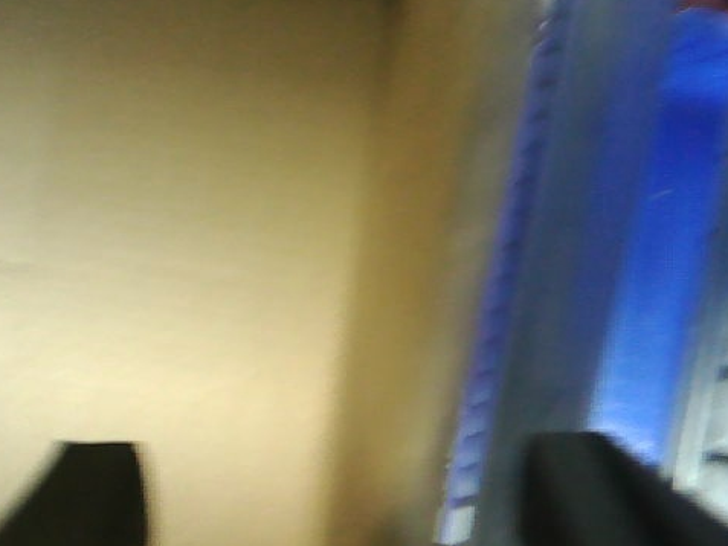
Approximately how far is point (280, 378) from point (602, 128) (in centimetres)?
15.2

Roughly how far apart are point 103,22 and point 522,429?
231 mm

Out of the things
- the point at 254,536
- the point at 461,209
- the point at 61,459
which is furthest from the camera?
the point at 254,536

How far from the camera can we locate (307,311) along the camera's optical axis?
0.305 meters

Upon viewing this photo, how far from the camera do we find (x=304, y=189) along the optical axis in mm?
310

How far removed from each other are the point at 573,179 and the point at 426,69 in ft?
0.258

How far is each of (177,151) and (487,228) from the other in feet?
0.558

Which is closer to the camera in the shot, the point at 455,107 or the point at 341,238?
the point at 455,107

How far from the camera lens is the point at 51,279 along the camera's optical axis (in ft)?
1.004

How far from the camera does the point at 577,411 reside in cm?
26.4

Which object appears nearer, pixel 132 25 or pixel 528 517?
pixel 528 517

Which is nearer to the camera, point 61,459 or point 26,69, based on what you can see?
point 61,459

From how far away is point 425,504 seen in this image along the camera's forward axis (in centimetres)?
16.8

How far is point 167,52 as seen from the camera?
1.024 ft

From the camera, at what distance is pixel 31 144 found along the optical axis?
12.13 inches

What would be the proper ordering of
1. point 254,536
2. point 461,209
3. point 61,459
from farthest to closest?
1. point 254,536
2. point 461,209
3. point 61,459

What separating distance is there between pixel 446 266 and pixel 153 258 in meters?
0.173

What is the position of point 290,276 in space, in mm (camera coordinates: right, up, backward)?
(-30, -2, -307)

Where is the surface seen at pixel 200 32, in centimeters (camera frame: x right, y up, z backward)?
(-6.8, 10.0, -31.3)

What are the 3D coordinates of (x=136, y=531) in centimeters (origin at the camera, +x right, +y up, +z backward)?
(-3.4, -3.8, -11.1)

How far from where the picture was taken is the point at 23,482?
0.991 feet

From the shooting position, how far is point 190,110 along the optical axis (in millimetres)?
311

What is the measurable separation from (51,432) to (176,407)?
5.2cm
